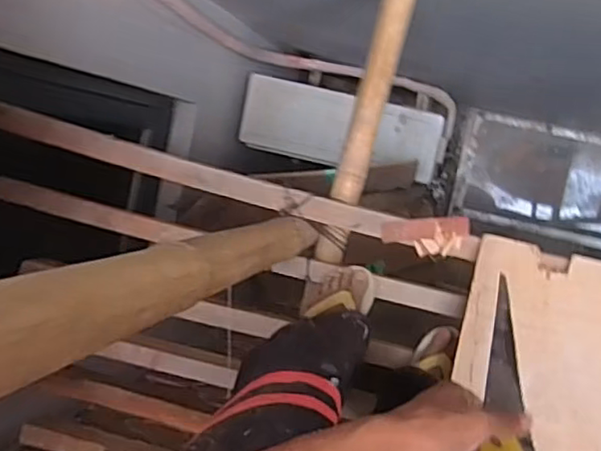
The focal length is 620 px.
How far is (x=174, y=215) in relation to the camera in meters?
2.19

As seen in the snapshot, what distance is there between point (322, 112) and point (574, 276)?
144.3 cm

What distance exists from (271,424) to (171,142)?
64.63 inches

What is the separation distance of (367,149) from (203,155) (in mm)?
1185

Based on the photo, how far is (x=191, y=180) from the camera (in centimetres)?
120.0

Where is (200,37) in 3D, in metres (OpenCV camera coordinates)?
(-0.281, -0.569, 1.972)

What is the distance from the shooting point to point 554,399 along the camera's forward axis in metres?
0.90

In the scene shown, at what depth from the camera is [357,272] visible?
1103 millimetres

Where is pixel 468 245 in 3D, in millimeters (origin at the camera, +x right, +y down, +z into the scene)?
(300, 36, 1062)

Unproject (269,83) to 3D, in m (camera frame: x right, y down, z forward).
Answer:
(-0.095, -0.516, 2.314)

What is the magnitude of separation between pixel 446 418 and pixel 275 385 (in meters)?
0.29

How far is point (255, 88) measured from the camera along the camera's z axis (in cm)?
233.0

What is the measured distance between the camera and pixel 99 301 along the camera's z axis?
1.586 feet

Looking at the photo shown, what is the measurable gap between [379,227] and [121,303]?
0.68 metres

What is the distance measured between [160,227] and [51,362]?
853 mm

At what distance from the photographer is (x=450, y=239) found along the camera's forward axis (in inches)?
42.20

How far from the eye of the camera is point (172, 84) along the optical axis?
1984 millimetres

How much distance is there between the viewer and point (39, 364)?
16.76 inches
